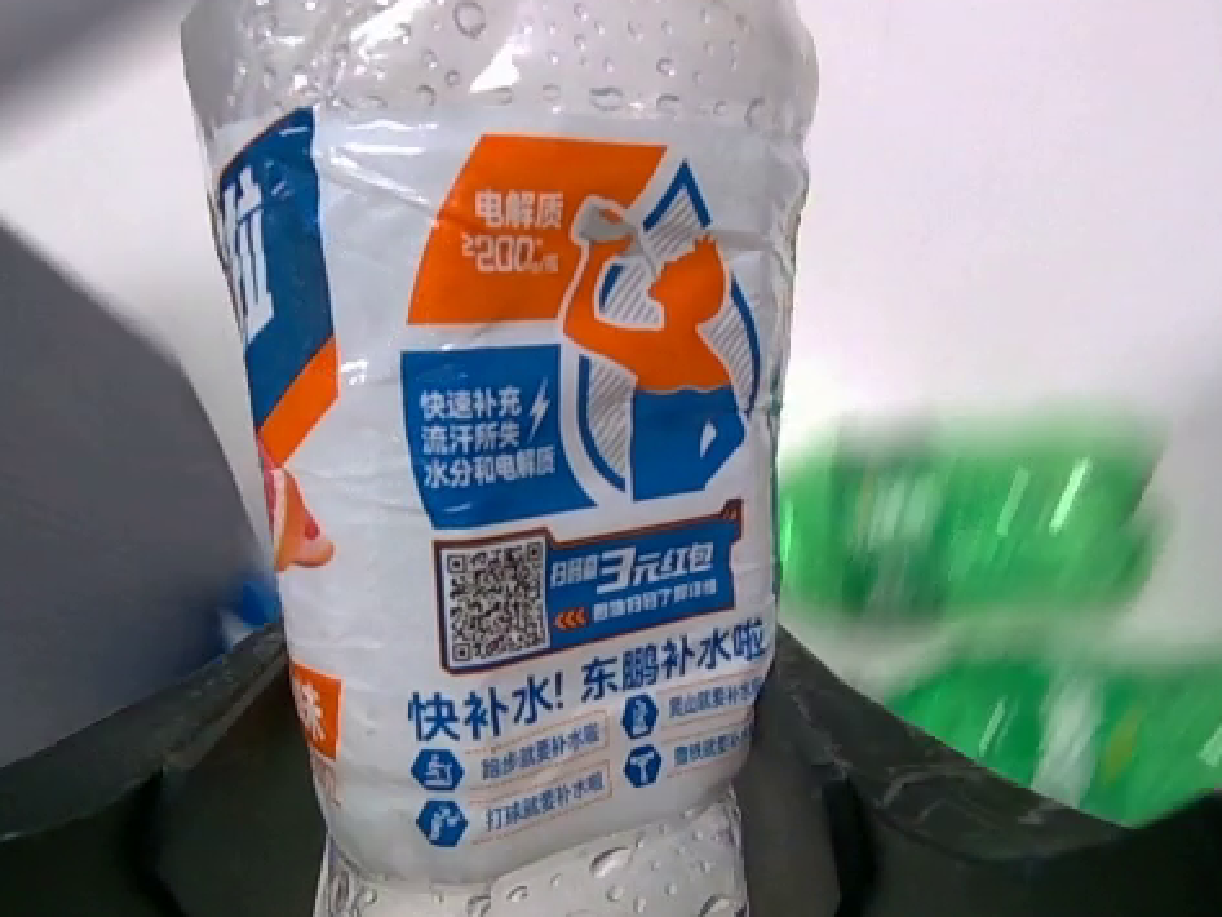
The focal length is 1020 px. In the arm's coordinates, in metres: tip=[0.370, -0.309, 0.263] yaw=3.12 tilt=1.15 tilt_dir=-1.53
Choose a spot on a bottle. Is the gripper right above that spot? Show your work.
Bottle: at (505, 109)
Where the gripper would land: (538, 622)
Gap right in the image ≈ 0.009 m (as if seen from straight overhead; perspective puts the point's pixel left of the landing spot)
Gap up in the image ≈ 0.032 m
Image right, in the arm's axes = (cos(yaw), sin(yaw)) = (cos(3.12), sin(3.12)) = (-1.000, 0.022)
Image up, in the arm's axes = (-sin(yaw), cos(yaw)) = (-0.022, -1.000)
Move = gap right · image right + gap up · image up = 0.009 · (-1.000, 0.022) + 0.032 · (-0.022, -1.000) = (-0.010, -0.032) m
New position = tip + move = (0.370, -0.309) + (-0.010, -0.032) = (0.360, -0.341) m
Length of the move = √((-0.010)² + (-0.032)²) = 0.034 m
Lined up (within 0.02 m)? 0.034 ≥ 0.02, so no
